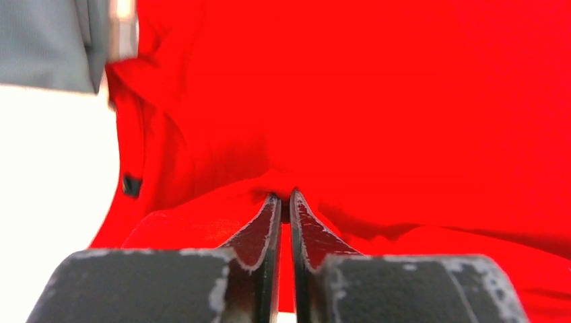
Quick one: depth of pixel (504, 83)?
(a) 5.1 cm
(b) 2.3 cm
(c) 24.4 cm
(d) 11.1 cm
(c)
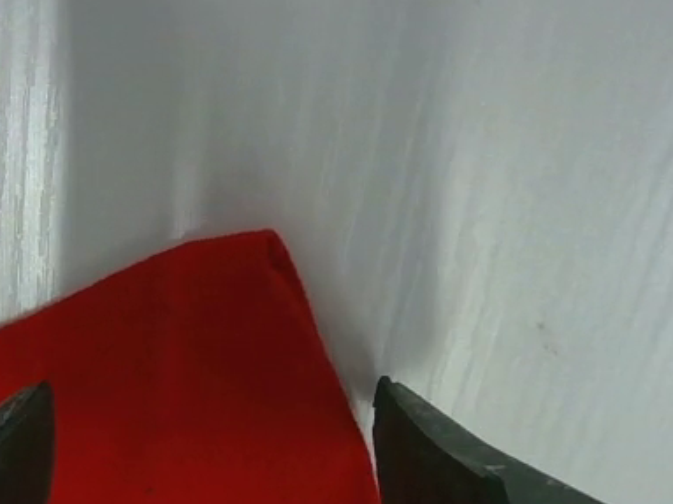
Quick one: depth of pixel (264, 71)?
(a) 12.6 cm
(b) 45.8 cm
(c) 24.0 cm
(a)
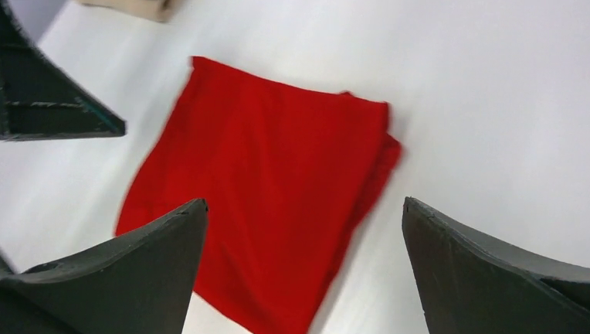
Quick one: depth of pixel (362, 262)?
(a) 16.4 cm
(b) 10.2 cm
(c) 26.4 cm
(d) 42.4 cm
(c)
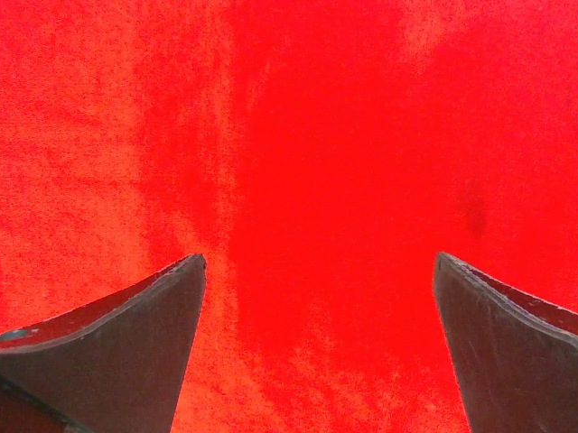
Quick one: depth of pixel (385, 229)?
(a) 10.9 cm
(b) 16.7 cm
(b)
